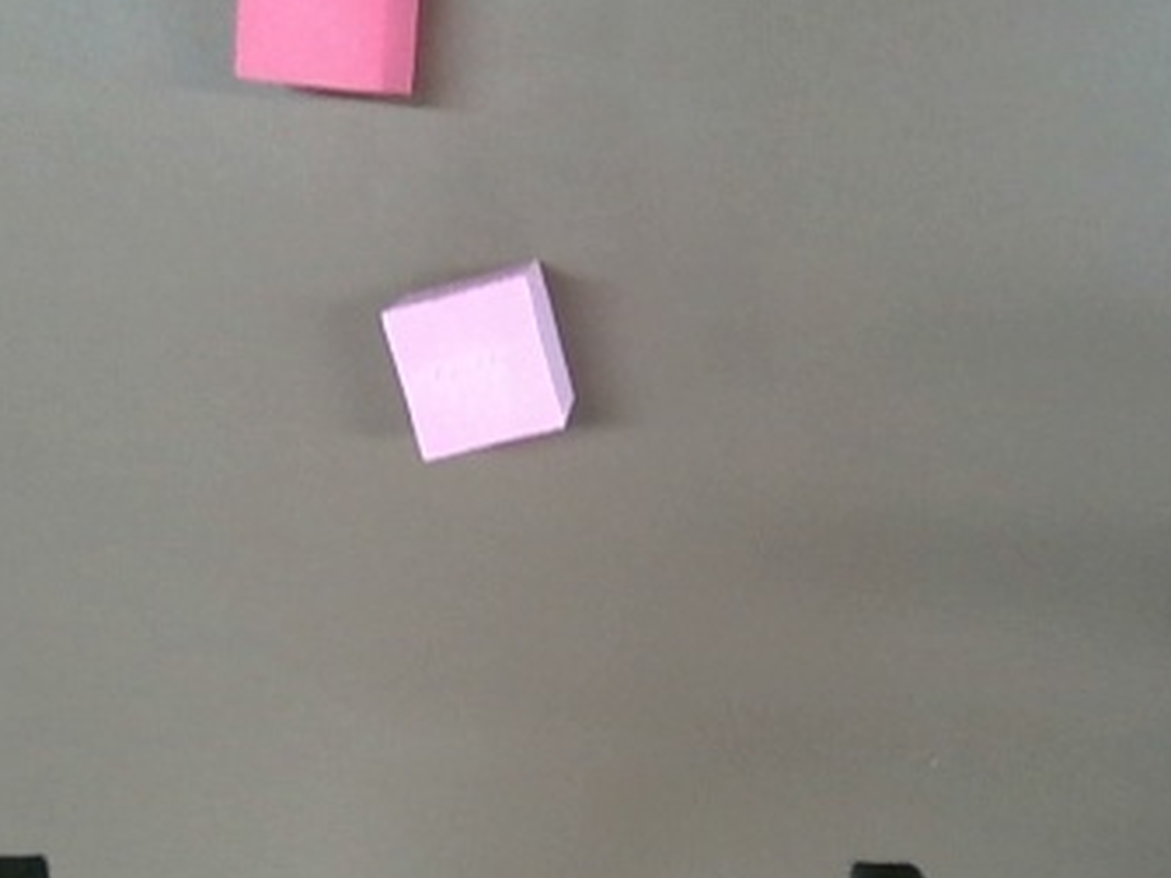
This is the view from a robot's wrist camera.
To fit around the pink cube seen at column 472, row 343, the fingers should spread 2.5 in.
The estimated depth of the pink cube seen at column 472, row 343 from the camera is 21.1 in.
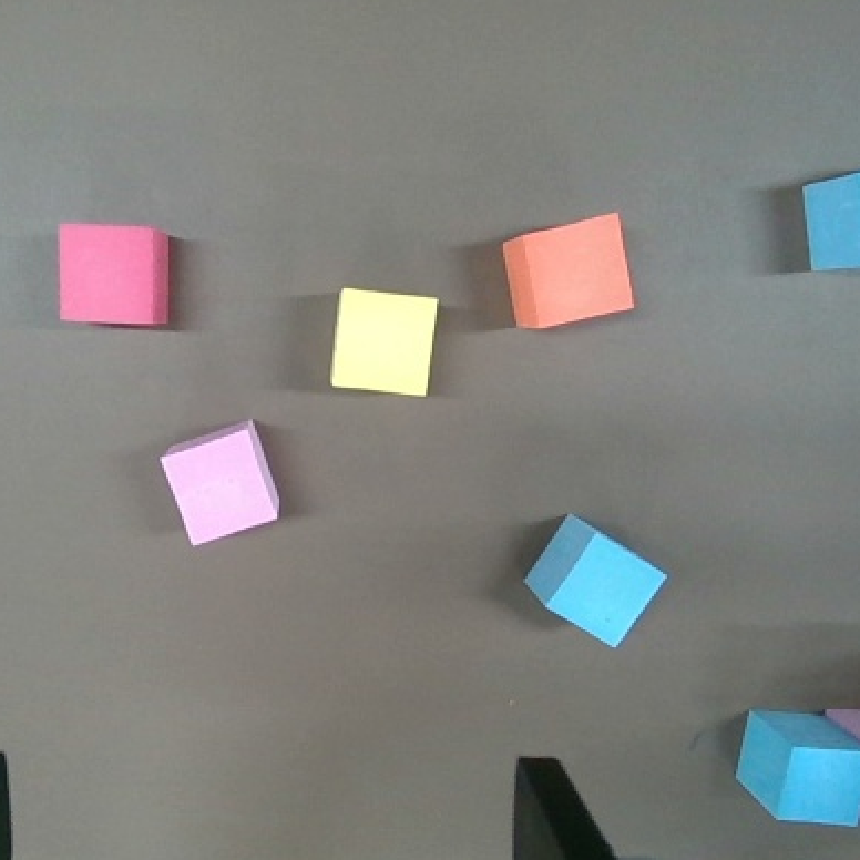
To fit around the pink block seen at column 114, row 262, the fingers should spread 2.6 in.
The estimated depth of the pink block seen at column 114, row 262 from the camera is 21.0 in.
